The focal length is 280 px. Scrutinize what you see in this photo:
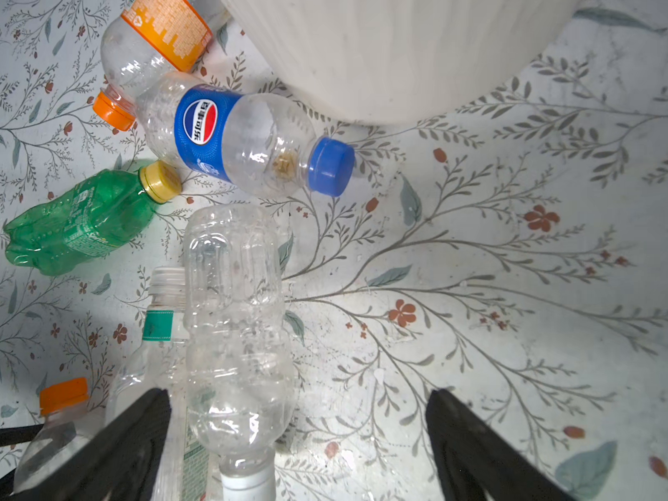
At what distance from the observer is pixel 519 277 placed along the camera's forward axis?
17.1 cm

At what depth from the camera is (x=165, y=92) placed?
0.558ft

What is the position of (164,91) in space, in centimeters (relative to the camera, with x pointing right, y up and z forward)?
(-11.2, 9.8, 17.0)

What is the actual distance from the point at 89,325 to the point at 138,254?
0.09 metres

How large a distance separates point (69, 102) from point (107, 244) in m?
0.21

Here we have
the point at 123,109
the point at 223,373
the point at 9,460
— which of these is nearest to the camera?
the point at 223,373

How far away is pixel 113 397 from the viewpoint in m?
0.16

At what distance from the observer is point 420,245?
0.606 feet

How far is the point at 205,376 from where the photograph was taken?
144 millimetres

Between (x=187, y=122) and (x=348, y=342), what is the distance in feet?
0.55

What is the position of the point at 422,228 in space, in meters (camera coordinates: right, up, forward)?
(0.054, 0.013, 0.185)

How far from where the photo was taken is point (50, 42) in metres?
0.31

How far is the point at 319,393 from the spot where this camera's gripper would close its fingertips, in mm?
104

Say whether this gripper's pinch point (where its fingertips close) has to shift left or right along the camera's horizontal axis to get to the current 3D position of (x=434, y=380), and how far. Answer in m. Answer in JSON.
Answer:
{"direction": "right", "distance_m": 0.071}

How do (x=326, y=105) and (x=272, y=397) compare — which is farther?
(x=326, y=105)

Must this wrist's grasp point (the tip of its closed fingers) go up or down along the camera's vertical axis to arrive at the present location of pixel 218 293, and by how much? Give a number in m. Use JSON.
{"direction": "up", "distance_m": 0.026}

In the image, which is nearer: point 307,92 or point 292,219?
point 307,92

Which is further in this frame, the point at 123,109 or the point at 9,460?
the point at 9,460

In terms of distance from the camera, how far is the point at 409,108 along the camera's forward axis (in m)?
0.17

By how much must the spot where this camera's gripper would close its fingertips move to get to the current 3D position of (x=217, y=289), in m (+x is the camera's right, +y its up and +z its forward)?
(-0.052, 0.028, 0.056)

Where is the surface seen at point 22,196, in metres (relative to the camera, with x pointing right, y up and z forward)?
(-0.374, 0.061, 0.291)

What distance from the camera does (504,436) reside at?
0.543ft

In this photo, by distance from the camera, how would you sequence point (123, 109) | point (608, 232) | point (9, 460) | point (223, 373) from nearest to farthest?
1. point (223, 373)
2. point (608, 232)
3. point (123, 109)
4. point (9, 460)

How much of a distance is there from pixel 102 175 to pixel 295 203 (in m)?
0.17

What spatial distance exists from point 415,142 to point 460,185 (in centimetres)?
3.9

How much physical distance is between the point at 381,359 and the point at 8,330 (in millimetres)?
406

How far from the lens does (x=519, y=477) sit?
0.221ft
